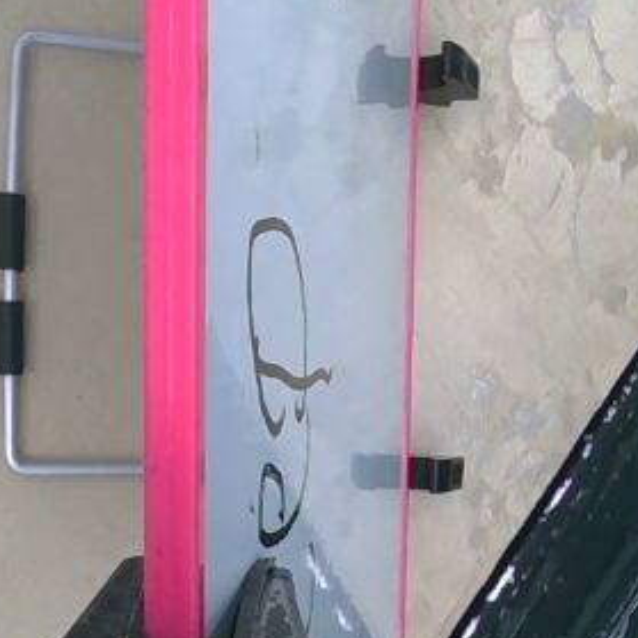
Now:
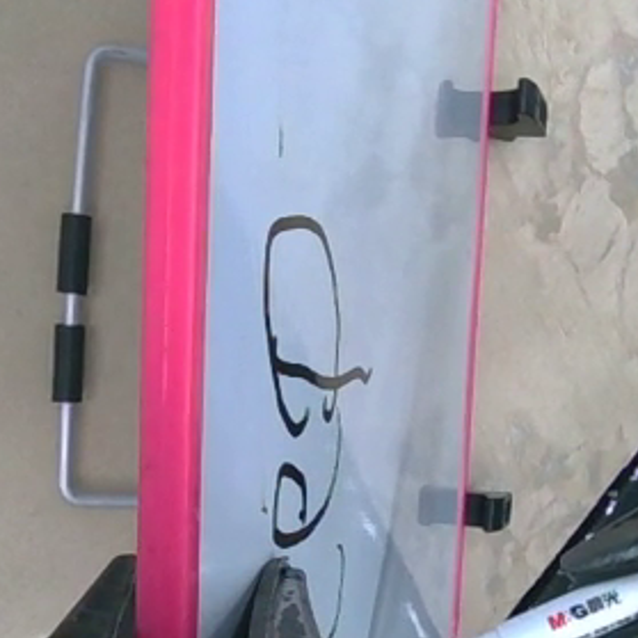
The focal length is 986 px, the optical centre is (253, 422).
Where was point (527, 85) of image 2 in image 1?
[451, 48]
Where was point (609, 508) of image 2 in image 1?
[585, 452]
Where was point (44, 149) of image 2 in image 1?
out of view
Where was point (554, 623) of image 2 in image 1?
moved
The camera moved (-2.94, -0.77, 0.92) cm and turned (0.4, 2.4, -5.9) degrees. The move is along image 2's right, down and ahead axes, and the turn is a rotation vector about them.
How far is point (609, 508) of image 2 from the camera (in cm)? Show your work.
In image 1: (585, 452)
Lens distortion: small
With the camera's turn undone = (585, 452) rotated by (-0.4, -2.4, 5.9) degrees = (535, 490)
Shift in x = 535 - 609 = -74 px
Pixels from centre = 535 - 253 = 282 px
Depth = (focal length * move right - pixels from centre * move ahead) / shift = (986 * (-2.94) - 282 * 0.92) / (-74) = (-2898.84 - 259.44) / (-74) = -3158.28 / (-74) = 42.7 cm
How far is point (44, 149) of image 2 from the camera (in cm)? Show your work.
In image 1: out of view, so can't triangulate
Depth by eye ≈ 32.1 cm
